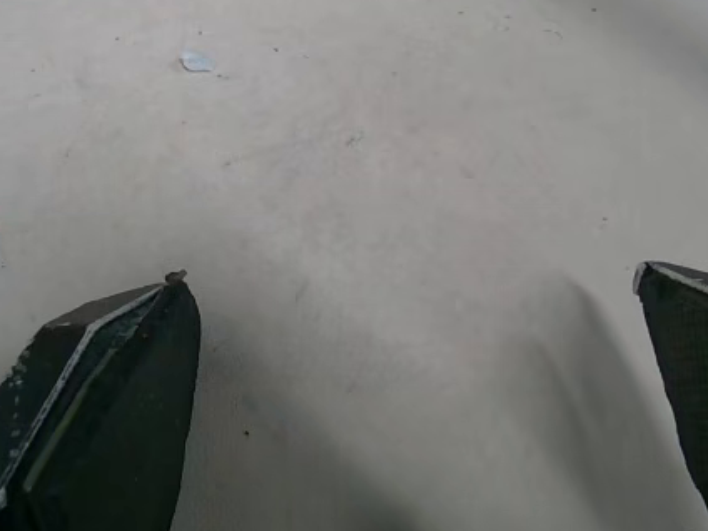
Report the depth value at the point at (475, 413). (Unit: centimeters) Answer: about 10.4 centimeters
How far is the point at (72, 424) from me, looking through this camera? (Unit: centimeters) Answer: about 6.2 centimeters
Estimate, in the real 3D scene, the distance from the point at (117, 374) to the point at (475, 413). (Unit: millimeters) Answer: about 57 millimeters
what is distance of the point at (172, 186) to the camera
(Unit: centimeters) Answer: about 11.8 centimeters
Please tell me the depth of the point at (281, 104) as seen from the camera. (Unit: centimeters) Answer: about 13.3 centimeters
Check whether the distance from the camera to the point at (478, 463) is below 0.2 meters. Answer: yes
